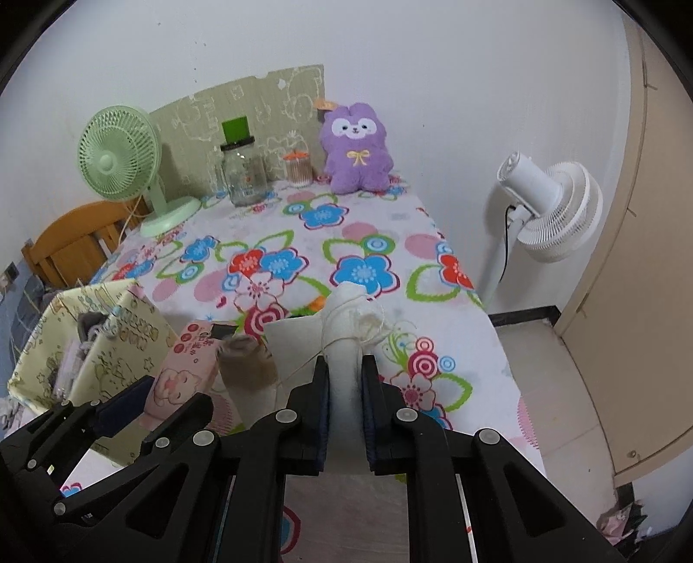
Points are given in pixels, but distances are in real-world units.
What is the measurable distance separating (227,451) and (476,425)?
0.19 m

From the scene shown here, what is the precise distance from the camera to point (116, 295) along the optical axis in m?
0.19

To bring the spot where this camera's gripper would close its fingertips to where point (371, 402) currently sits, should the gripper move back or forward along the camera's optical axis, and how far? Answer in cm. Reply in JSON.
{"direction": "back", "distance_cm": 4.5}

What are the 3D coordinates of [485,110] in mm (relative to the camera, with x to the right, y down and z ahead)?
(358, -472, 481)

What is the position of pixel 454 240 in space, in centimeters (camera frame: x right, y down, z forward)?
(33.5, -17.2, 75.5)

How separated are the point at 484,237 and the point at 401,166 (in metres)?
0.36

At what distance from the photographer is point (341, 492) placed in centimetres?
14.9

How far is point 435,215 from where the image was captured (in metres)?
0.70

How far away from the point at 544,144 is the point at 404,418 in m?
0.87

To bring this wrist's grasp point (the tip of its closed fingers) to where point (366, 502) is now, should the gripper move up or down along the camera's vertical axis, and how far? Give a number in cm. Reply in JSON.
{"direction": "down", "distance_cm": 10.4}

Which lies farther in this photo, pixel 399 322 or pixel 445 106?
pixel 445 106

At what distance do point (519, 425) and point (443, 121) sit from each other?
0.64 meters

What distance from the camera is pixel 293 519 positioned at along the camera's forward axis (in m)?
0.13

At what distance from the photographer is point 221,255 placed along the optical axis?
0.37 meters

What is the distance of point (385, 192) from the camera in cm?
49.2

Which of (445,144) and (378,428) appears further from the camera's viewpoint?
(445,144)

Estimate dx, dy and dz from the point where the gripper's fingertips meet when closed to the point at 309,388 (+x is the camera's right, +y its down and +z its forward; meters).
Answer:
(-0.014, -0.003, -0.036)

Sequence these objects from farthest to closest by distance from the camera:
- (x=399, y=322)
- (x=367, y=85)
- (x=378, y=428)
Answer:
(x=367, y=85), (x=399, y=322), (x=378, y=428)

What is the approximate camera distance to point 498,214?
693mm

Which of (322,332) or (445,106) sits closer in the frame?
(322,332)

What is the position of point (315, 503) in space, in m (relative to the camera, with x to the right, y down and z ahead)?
(-0.020, 0.143, 0.144)

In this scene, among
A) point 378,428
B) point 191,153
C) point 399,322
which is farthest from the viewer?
point 191,153

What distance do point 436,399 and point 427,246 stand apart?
22.0cm

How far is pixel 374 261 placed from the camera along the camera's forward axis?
331 mm

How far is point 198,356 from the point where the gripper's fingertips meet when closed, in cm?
9.5

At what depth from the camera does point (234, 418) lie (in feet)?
0.64

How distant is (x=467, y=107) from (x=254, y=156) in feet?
1.70
